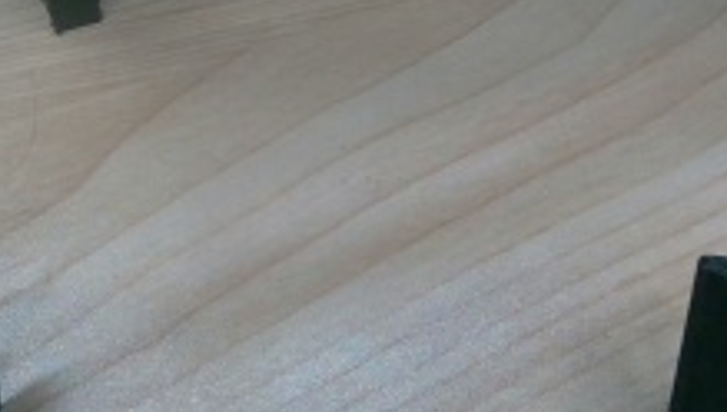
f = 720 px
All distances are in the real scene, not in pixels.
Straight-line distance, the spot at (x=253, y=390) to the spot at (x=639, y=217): 5.1 cm.
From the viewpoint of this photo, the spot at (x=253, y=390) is 7.1 cm away.
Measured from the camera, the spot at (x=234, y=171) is 8.8 cm away.
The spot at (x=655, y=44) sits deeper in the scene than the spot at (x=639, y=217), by 2.1 cm.
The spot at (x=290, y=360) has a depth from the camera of 7.3 cm.
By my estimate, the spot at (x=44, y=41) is 10.0 cm from the camera.
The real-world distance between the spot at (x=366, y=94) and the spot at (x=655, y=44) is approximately 4.4 cm.
